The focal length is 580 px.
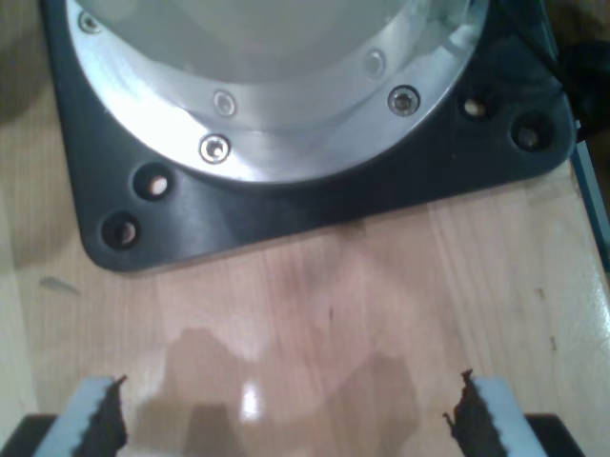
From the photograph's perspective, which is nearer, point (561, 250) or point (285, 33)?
point (285, 33)

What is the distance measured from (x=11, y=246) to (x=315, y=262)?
0.309 feet

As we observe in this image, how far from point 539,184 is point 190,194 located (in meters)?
0.10

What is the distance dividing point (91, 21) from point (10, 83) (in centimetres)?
4.0

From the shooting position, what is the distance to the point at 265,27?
0.358 feet

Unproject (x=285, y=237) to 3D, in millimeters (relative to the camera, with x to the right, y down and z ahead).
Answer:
(-6, 1, 174)

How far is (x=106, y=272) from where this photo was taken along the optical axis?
6.99 inches

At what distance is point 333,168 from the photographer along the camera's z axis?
15.9 centimetres

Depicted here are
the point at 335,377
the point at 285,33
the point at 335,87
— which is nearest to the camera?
the point at 285,33

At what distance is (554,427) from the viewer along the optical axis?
11.6 centimetres

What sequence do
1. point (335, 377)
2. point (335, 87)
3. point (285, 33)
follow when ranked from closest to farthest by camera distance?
point (285, 33) → point (335, 87) → point (335, 377)

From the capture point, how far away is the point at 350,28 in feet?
0.40

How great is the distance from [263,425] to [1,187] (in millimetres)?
110

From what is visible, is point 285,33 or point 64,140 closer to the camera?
point 285,33

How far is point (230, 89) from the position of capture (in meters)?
0.14

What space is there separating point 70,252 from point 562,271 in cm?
14.6

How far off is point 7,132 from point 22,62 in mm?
24

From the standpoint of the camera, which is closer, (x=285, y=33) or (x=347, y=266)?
(x=285, y=33)

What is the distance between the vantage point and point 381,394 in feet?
0.55

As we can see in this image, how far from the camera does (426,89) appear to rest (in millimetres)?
159

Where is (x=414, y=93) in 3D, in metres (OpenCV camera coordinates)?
(0.029, -0.038, 0.159)

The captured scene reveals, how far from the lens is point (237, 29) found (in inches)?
4.29

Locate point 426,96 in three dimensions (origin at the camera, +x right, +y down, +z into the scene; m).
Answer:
(0.033, -0.037, 0.159)
